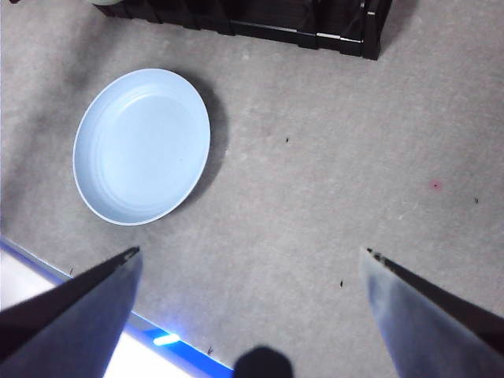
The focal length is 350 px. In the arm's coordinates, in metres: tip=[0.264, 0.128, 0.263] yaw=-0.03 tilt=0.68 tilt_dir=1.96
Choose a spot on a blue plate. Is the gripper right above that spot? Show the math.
Blue plate: at (142, 143)
Going straight down, the gripper lands at: (333, 269)
Offset right in the picture ≈ -0.239 m
Offset up in the picture ≈ 0.160 m
Picture right, in the arm's axes = (cos(yaw), sin(yaw)) = (cos(-0.03), sin(-0.03)) = (1.000, -0.030)
Picture up, in the arm's axes = (-sin(yaw), cos(yaw)) = (0.030, 1.000)
Move = offset right × picture right + offset up × picture up = -0.239 × (1.000, -0.030) + 0.160 × (0.030, 1.000) = (-0.234, 0.167) m
Goal = tip + move = (0.264, 0.128) + (-0.234, 0.167) = (0.030, 0.295) m
Distance to move = √((-0.234)² + 0.167²) = 0.287 m
Lined up (within 0.02 m)? 0.287 ≥ 0.02, so no
